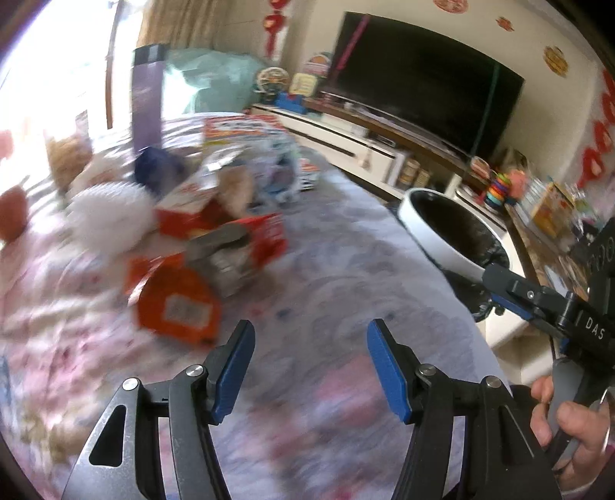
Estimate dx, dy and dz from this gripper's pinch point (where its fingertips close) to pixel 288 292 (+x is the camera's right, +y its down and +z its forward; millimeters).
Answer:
(-15, -16, 29)

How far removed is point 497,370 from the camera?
0.470 ft

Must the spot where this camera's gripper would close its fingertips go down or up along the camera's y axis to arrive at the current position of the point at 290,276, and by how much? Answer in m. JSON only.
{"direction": "up", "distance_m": 0.027}

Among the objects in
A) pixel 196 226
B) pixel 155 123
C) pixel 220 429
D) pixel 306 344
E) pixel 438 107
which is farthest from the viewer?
pixel 438 107

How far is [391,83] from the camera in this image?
3.397ft

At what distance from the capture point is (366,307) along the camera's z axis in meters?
0.17

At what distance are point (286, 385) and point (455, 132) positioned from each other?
146.9 cm

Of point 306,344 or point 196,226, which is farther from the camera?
point 196,226

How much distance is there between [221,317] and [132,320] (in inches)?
2.42

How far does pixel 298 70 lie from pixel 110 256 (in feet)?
6.28

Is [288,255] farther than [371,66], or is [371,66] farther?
[371,66]

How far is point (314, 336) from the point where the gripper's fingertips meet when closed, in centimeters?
1.5

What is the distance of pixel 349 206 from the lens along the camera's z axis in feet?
0.82

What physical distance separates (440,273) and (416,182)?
123.2cm

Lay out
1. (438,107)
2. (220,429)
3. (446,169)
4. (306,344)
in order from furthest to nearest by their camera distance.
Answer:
(446,169), (438,107), (306,344), (220,429)

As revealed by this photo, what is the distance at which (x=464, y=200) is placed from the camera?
1.07 meters

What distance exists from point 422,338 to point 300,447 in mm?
114

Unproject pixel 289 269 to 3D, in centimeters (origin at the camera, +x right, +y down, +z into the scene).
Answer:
(-1.5, 0.3, 17.3)

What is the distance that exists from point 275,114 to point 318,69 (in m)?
0.48

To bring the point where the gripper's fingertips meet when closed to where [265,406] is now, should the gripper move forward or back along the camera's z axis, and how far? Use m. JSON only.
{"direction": "back", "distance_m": 0.023}

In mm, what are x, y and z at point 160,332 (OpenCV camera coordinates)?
(-85, 38, 112)

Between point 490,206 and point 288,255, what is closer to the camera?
point 288,255

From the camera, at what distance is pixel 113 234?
147 millimetres

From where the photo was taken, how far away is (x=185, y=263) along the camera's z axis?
12.3cm

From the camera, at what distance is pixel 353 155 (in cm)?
127.1

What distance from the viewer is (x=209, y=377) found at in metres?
0.07

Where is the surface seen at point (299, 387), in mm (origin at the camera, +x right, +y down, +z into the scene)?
(-6, 67, 119)
